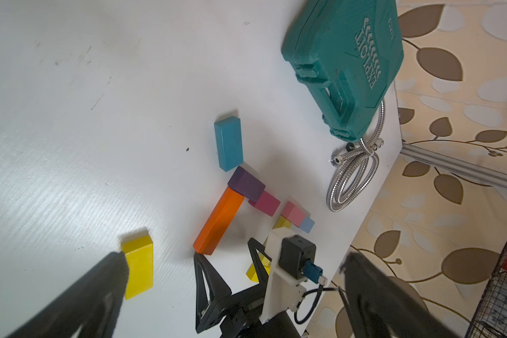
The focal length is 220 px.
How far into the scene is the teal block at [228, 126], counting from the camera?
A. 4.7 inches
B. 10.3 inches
B.

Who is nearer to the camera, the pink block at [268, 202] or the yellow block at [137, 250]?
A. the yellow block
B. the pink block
A.

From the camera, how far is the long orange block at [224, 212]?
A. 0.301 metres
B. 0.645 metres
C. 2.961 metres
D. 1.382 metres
A.

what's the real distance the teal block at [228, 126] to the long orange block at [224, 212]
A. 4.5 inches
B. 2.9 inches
A.

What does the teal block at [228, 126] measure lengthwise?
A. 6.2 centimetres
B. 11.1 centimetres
A.

